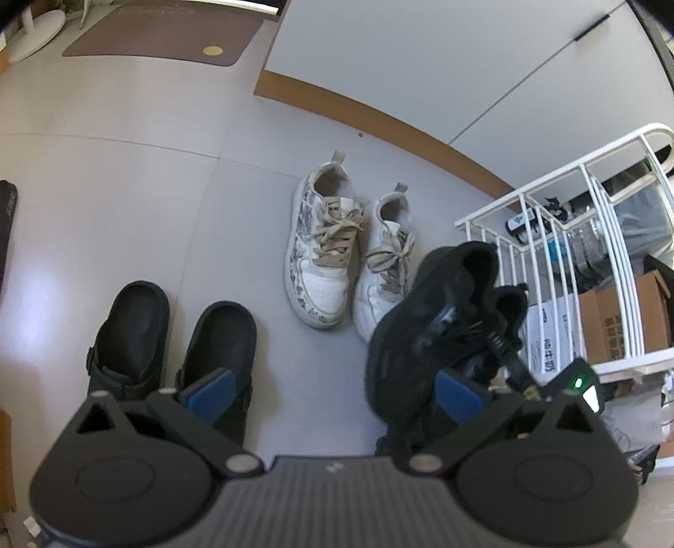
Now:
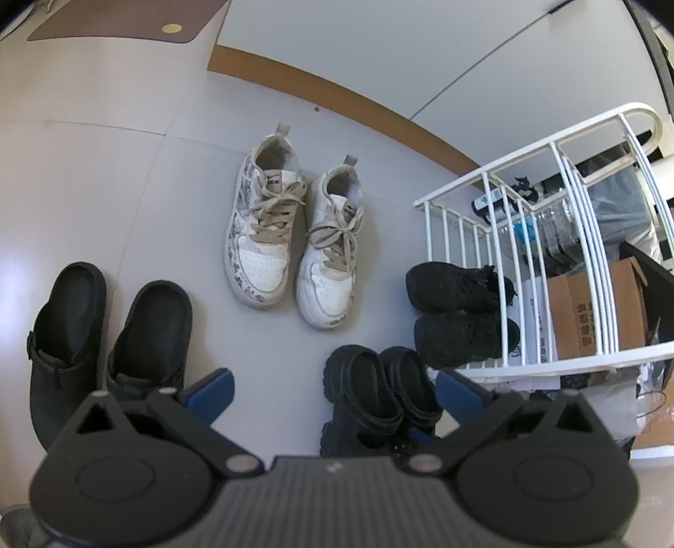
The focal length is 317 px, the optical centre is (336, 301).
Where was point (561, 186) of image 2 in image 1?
[589, 205]
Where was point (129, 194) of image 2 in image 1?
[187, 215]
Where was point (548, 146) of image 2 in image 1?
[578, 168]
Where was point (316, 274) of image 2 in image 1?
[374, 296]
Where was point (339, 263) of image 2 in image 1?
[394, 285]
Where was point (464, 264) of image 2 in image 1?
[502, 283]
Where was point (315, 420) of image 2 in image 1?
[369, 435]
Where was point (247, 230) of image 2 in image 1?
[309, 254]
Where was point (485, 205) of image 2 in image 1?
[520, 225]
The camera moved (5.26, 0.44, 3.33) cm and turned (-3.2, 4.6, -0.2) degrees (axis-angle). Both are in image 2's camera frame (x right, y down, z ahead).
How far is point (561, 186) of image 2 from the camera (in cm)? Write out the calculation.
Match in image 1: (589, 205)
Lens distortion: too large to triangulate
Depth ≈ 76.8 cm
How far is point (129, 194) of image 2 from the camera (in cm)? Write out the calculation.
Match in image 1: (187, 215)
Lens distortion: too large to triangulate
Depth ≈ 43.3 cm
